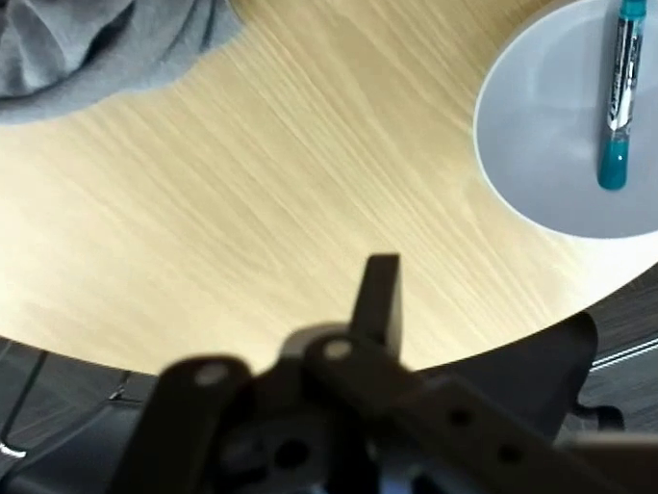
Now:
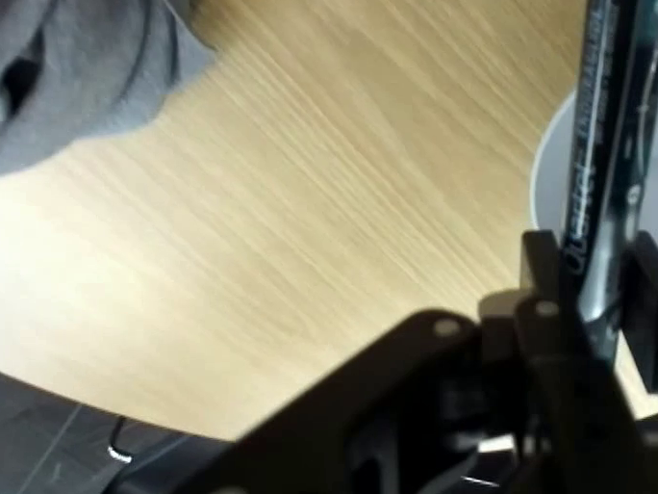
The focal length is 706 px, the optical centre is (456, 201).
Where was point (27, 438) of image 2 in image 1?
out of view
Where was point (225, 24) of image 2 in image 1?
[241, 8]
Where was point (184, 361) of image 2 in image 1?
[154, 302]
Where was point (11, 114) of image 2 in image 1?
[84, 64]
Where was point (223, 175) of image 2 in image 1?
[220, 130]
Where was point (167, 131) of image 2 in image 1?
[177, 92]
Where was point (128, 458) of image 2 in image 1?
[22, 453]
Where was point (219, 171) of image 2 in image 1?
[217, 127]
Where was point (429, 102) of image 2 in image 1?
[394, 73]
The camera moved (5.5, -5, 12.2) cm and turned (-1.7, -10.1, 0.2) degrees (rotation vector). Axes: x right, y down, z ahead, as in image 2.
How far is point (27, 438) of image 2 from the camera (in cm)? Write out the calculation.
Same point in image 1: out of view, so can't triangulate
Estimated depth ~ 204.8 cm
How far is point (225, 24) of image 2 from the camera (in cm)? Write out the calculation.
Same point in image 1: (241, 8)
Lens distortion: small
Without the rotation = (241, 8) rotated by (1.7, 10.1, -0.2) degrees = (369, -7)
Disparity in x = 369 - 225 = 144 px
Pixels from centre = 369 - 456 = -87 px
Depth = (focal length * move right - pixels from centre * move ahead) / disparity = (706 * 5.5 - (-87) * 12.2) / 144 = (3883 - (-1061.4)) / 144 = 4944.4 / 144 = 34.3 cm
